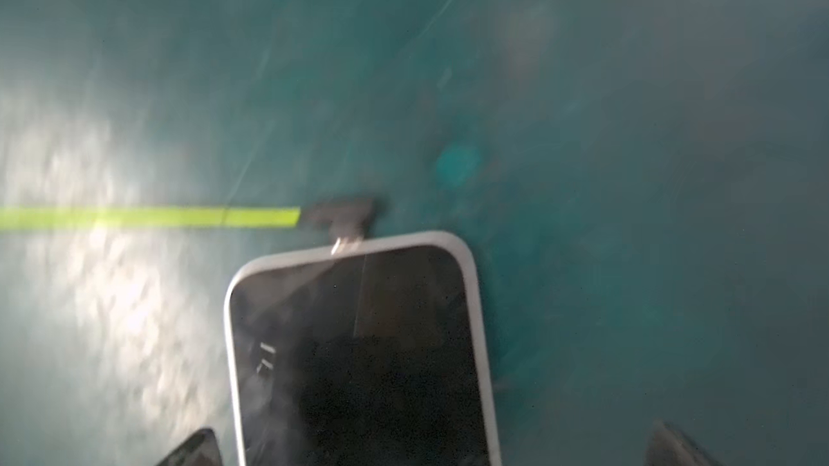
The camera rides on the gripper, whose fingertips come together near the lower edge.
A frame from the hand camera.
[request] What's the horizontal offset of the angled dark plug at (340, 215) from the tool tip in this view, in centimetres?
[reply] left by 2.9
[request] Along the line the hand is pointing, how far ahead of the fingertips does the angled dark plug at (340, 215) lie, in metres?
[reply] 0.062
